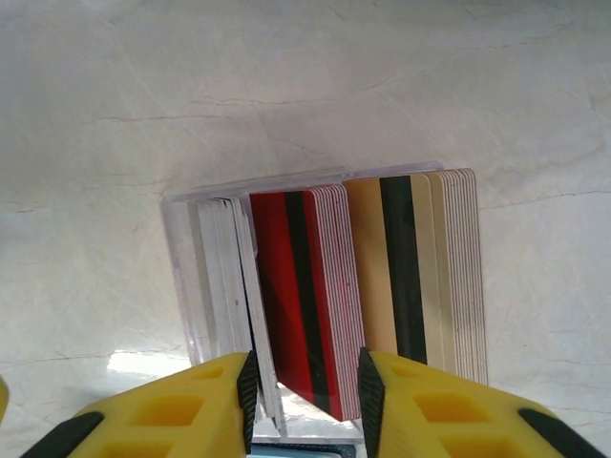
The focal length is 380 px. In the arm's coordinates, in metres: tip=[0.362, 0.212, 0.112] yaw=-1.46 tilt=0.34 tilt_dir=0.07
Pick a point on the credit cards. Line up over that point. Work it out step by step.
Credit cards: at (305, 287)
Spot straight below the gripper: (305, 319)
Gap right in the image ≈ 0.000 m
Gap up in the image ≈ 0.011 m
Image right, in the arm's axes = (cos(yaw), sin(yaw)) = (cos(-1.46), sin(-1.46)) = (0.111, -0.994)
Image up, in the arm's axes = (-sin(yaw), cos(yaw)) = (0.994, 0.111)
Move = gap right × image right + gap up × image up = 0.000 × (0.111, -0.994) + 0.011 × (0.994, 0.111) = (0.011, 0.001) m
New position = tip + move = (0.362, 0.212) + (0.011, 0.001) = (0.373, 0.213) m
Length of the move = √(0.011² + 0.001²) = 0.011 m
Lined up already (within 0.02 m)? 0.011 < 0.02, so yes
